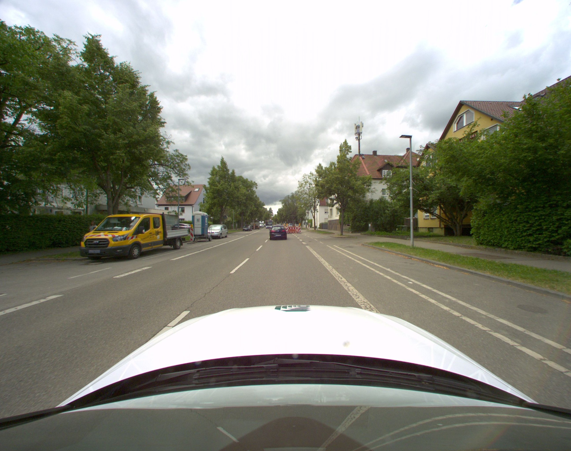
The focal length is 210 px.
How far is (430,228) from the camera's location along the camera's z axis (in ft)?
78.0

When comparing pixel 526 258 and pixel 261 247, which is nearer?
pixel 526 258

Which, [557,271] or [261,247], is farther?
[261,247]

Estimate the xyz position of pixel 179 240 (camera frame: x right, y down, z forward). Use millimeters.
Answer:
(-7257, 1076, 14084)

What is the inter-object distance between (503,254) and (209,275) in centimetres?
1155

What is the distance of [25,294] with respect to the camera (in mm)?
5024

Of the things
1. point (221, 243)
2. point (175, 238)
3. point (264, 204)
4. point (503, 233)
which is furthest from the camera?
point (264, 204)

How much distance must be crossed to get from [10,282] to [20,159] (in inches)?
297

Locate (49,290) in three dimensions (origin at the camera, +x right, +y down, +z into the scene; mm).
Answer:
(-5945, 1626, 5292)

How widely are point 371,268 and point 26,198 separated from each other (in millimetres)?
19135

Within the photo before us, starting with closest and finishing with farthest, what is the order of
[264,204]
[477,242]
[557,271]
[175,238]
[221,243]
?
[557,271] < [477,242] < [175,238] < [221,243] < [264,204]

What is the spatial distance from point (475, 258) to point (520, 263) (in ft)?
3.96

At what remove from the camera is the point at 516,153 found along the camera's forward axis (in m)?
7.33

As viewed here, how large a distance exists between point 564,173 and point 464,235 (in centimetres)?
980

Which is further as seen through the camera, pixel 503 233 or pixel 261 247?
pixel 261 247

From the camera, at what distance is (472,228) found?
35.7ft

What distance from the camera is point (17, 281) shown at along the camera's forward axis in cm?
623

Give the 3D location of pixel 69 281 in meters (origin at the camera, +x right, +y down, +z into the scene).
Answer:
(-6.34, 1.64, 6.14)

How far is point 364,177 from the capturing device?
938 inches

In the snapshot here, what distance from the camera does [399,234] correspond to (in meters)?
21.8

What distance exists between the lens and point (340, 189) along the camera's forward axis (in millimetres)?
22096

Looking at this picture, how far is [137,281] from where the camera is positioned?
5.96m

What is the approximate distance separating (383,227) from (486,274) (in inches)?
718
